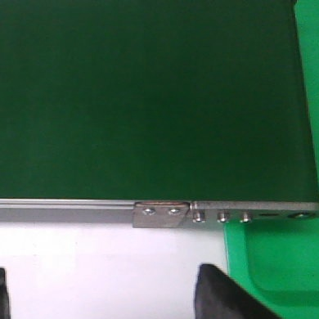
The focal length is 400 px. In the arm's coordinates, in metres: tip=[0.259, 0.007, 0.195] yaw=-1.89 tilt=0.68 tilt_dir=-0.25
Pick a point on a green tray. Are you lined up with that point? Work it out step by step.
Green tray: pixel (268, 262)
Spot straight below the gripper: (128, 311)
Gap right in the picture ≈ 0.104 m
Gap up in the picture ≈ 0.032 m
Picture right, in the arm's axes = (cos(yaw), sin(yaw)) = (cos(-1.89), sin(-1.89)) = (-0.314, -0.949)
Picture up, in the arm's axes = (-sin(yaw), cos(yaw)) = (0.949, -0.314)
Move = gap right × picture right + gap up × picture up = 0.104 × (-0.314, -0.949) + 0.032 × (0.949, -0.314) = (-0.002, -0.109) m
New position = tip + move = (0.259, 0.007) + (-0.002, -0.109) = (0.257, -0.102) m
Distance to move = √((-0.002)² + (-0.109)²) = 0.109 m
Lined up (within 0.02 m)? 0.109 ≥ 0.02, so no
